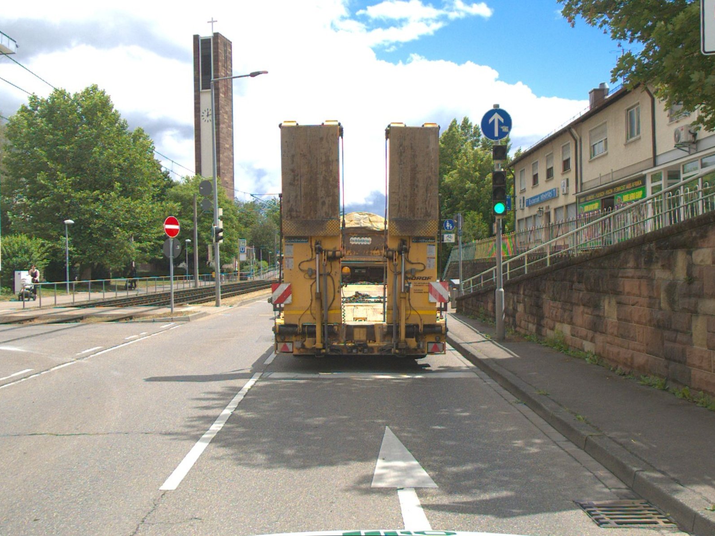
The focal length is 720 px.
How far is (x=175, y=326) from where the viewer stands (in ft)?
61.5

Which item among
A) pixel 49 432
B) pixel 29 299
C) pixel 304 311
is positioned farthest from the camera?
pixel 29 299

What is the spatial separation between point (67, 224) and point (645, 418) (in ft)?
131

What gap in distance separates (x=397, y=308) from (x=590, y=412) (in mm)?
3682

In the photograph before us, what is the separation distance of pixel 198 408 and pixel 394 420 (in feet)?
7.33

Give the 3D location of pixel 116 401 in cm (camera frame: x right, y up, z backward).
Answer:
(-277, -146, -831)

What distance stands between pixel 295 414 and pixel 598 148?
2878 centimetres

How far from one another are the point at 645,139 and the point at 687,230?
71.6ft

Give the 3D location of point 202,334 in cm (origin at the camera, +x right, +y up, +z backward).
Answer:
(-359, -148, -1678)

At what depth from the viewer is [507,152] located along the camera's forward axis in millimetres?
69979

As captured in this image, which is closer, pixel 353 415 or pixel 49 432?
pixel 49 432

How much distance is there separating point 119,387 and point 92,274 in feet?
143

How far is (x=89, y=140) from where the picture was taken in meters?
46.3

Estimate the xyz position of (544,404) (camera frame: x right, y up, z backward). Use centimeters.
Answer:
(196, -136, -755)

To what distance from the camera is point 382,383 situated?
9.59 m

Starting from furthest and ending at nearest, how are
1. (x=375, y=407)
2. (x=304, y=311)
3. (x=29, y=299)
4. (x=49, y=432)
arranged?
(x=29, y=299) → (x=304, y=311) → (x=375, y=407) → (x=49, y=432)

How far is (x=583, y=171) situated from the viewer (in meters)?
34.6

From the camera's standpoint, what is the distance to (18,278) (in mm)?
37106

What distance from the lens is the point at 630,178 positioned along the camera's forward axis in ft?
92.2

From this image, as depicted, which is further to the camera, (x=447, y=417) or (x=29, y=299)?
(x=29, y=299)

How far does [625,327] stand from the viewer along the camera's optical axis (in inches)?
358

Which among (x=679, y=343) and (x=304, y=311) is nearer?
(x=679, y=343)

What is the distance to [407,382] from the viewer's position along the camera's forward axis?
9790 millimetres
